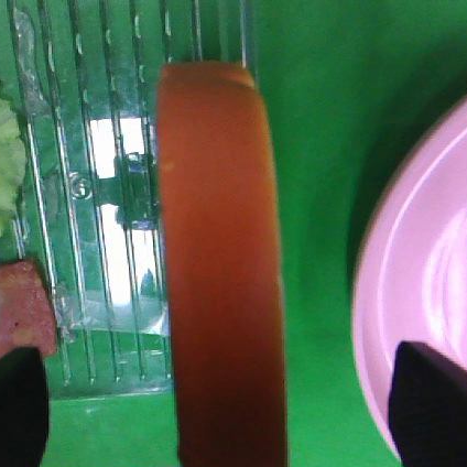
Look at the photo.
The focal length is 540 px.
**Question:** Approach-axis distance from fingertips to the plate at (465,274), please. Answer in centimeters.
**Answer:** It's 10.2 cm.

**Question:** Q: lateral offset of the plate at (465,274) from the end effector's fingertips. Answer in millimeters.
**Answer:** 103 mm right, more or less.

